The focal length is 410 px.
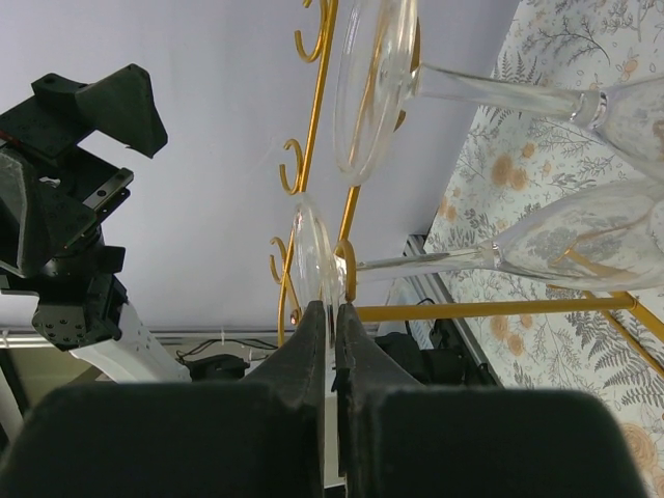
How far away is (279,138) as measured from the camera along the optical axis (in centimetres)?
68.0

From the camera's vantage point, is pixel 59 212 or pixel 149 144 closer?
pixel 59 212

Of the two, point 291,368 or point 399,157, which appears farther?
point 399,157

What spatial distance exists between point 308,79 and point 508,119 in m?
0.304

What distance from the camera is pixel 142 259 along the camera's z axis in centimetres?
78.1

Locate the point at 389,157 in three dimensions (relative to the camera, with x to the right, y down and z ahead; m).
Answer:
(0.098, -0.175, 0.737)

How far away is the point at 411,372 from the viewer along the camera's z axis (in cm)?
57.2

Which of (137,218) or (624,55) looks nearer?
(624,55)

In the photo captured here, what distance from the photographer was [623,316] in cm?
39.3

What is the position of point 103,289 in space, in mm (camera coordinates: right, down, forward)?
(-232, 36, 402)

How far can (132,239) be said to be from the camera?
2.453 ft

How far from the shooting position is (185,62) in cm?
58.4

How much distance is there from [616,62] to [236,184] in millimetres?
560

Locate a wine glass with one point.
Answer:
(582,247)

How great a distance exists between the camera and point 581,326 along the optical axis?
43.8 cm

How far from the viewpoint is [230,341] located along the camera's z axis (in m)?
0.931

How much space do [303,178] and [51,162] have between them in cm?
19.2

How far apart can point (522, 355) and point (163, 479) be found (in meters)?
0.567
